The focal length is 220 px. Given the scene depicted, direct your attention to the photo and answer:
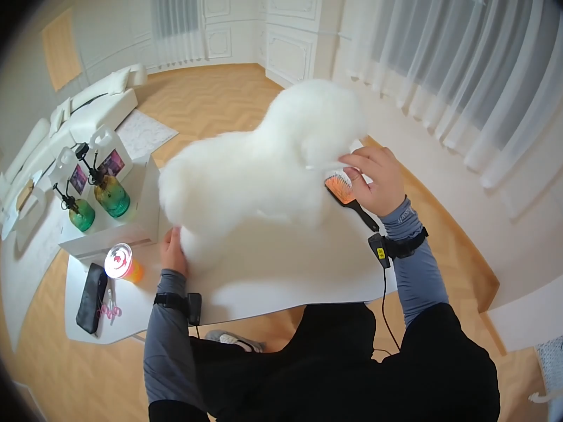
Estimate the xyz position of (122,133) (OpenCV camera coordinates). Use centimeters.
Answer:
(-239.2, -114.7, 241.9)

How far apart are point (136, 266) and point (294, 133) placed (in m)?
0.49

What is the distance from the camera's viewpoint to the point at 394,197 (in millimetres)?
327

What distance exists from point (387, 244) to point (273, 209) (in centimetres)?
23.5

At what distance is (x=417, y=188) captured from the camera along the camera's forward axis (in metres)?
1.55

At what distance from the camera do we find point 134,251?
520 millimetres

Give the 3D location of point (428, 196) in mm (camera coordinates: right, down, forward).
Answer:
(1212, -130, 1493)

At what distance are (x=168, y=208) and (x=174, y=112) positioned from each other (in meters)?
2.76

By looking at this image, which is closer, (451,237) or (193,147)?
(193,147)

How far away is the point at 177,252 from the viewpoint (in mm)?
438

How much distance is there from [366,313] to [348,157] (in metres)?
0.49

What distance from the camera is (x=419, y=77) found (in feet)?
3.68

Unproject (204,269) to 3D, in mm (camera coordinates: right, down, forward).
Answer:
(-178, 133, 465)

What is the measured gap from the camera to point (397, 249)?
35.0 cm

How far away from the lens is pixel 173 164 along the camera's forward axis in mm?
335

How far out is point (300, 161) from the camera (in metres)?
0.36

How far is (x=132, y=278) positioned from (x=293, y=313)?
93.5cm

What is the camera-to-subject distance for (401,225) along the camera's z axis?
0.34 meters

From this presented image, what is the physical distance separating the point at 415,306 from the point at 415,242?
0.432 ft
